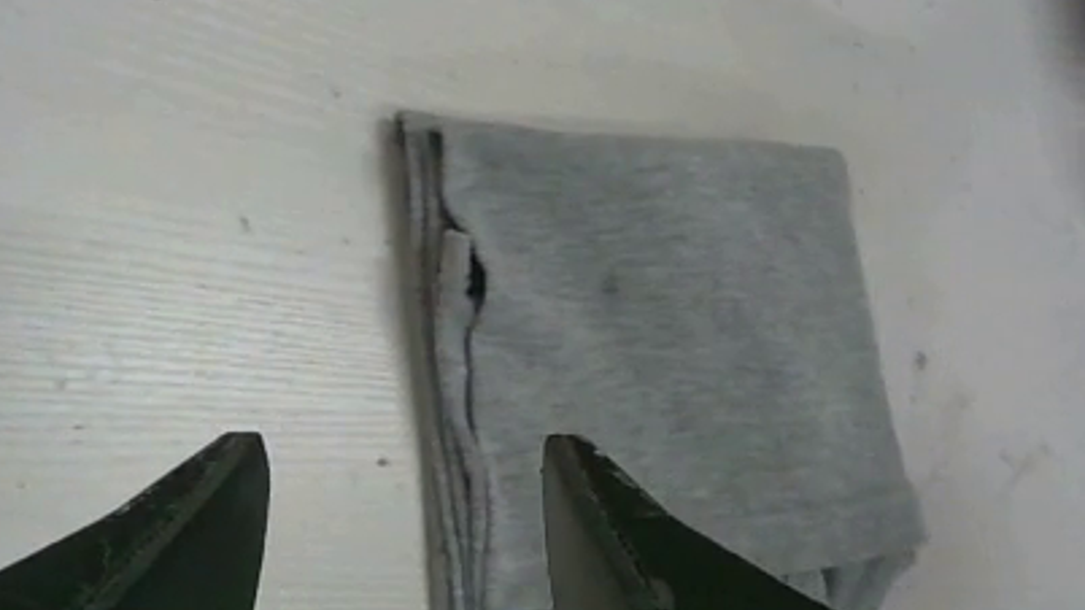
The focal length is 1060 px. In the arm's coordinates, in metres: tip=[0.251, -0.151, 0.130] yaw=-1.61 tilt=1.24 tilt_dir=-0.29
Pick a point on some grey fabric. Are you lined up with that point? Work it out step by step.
Grey fabric: at (654, 298)
Going straight down, the gripper lands at: (121, 531)
Gap right in the picture ≈ 0.171 m
Gap up in the picture ≈ 0.085 m
Picture right, in the arm's axes = (cos(yaw), sin(yaw)) = (cos(-1.61), sin(-1.61)) = (-0.039, -0.999)
Picture up, in the arm's axes = (-sin(yaw), cos(yaw)) = (0.999, -0.039)
Move = gap right × picture right + gap up × picture up = 0.171 × (-0.039, -0.999) + 0.085 × (0.999, -0.039) = (0.078, -0.174) m
New position = tip + move = (0.251, -0.151) + (0.078, -0.174) = (0.329, -0.325) m
Length of the move = √(0.078² + (-0.174)²) = 0.191 m
Lined up (within 0.02 m)? 0.191 ≥ 0.02, so no
